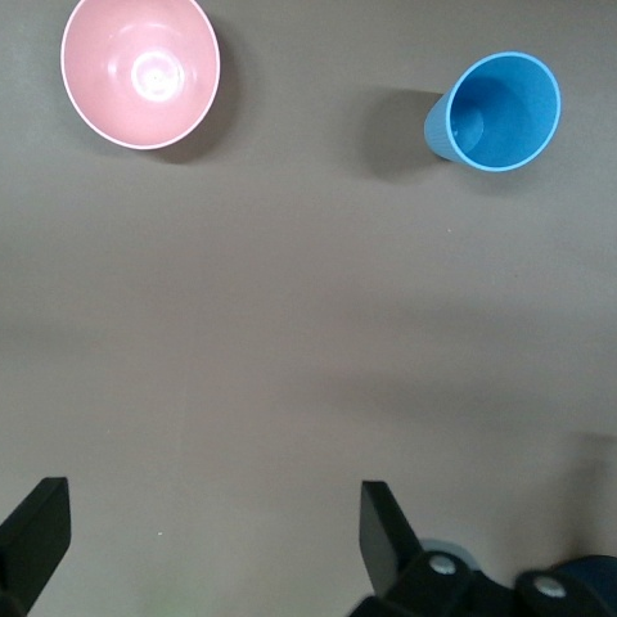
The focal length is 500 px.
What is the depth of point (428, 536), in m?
0.576
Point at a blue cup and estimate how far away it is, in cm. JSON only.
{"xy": [494, 122], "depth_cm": 43.9}
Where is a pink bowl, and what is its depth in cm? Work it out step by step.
Location: (139, 58)
Edges: (63, 74), (219, 74)
Size in pixels = 219 - 63 = 156 px
True size ≈ 13.4 cm
Distance from the camera = focal length · true size / size in pixels = 500 · 13.4 / 156 = 42.9 cm
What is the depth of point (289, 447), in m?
0.557
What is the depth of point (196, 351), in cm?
53.3
